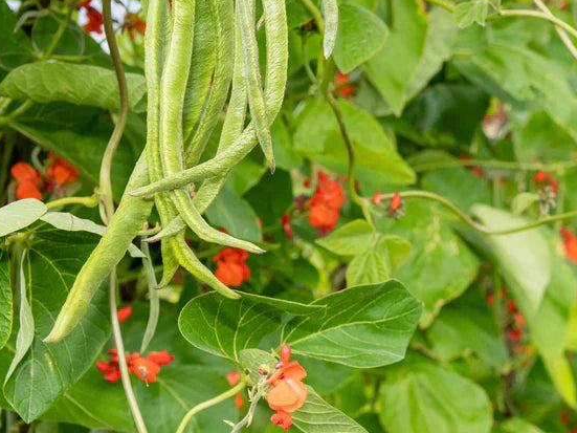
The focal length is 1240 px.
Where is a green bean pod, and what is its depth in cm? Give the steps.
Position in the image: (105, 255)
Endpoints: (54, 341), (145, 156)
Apparent size = sqrt((145 - 54)**2 + (341 - 156)**2) = 206 px
True size ~ 9.8 cm
Distance = focal length * true size / apparent size = 1240 * 9.8 / 206 = 59.0 cm
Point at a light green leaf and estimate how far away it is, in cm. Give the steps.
Position in the image: (44, 306)
Endpoints: (36, 417), (67, 233)
Apparent size = sqrt((67 - 36)**2 + (417 - 233)**2) = 187 px
True size ~ 10.8 cm
Distance = focal length * true size / apparent size = 1240 * 10.8 / 187 = 71.6 cm
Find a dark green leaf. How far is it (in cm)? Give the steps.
Position in the image: (357, 326)
Endpoints: (284, 341), (420, 311)
Apparent size = sqrt((420 - 284)**2 + (341 - 311)**2) = 139 px
True size ~ 8.1 cm
Distance = focal length * true size / apparent size = 1240 * 8.1 / 139 = 72.3 cm
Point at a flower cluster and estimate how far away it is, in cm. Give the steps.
Position in the image: (135, 365)
Endpoints: (96, 368), (174, 359)
Apparent size = sqrt((174 - 96)**2 + (368 - 359)**2) = 79 px
True size ~ 4.8 cm
Distance = focal length * true size / apparent size = 1240 * 4.8 / 79 = 75.3 cm
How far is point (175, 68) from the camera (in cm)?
57.8
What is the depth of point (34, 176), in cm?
86.8
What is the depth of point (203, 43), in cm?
60.3
